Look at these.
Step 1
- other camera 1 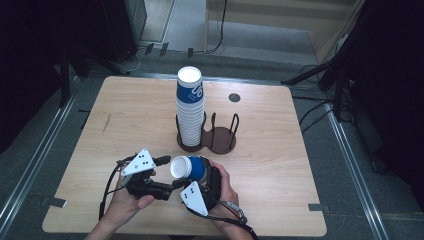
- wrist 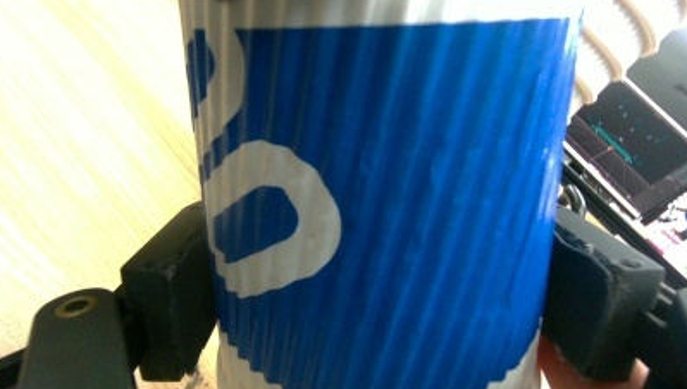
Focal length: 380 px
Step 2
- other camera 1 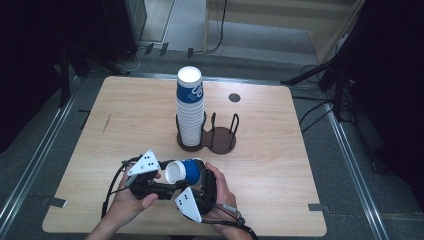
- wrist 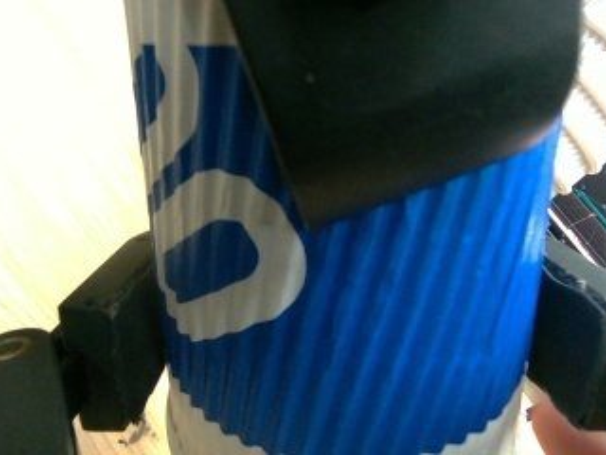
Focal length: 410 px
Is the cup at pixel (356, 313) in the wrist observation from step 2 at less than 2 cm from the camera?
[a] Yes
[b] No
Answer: b
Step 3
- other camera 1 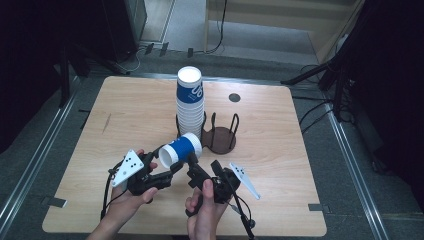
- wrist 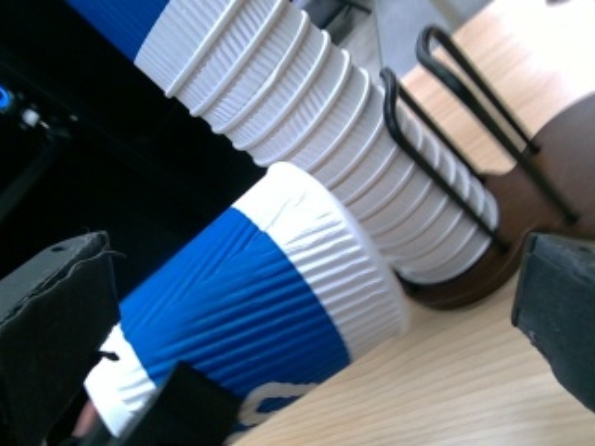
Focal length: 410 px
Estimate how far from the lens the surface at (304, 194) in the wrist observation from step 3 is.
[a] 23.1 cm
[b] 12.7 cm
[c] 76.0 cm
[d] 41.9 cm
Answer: b
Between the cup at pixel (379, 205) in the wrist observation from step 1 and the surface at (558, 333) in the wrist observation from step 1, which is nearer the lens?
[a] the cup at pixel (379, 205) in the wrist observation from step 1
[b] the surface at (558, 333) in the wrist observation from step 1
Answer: a
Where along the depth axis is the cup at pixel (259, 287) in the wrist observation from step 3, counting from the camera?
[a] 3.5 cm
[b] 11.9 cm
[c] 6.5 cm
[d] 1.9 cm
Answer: b
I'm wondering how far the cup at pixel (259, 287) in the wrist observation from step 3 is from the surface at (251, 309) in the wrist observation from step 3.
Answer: 0.7 cm
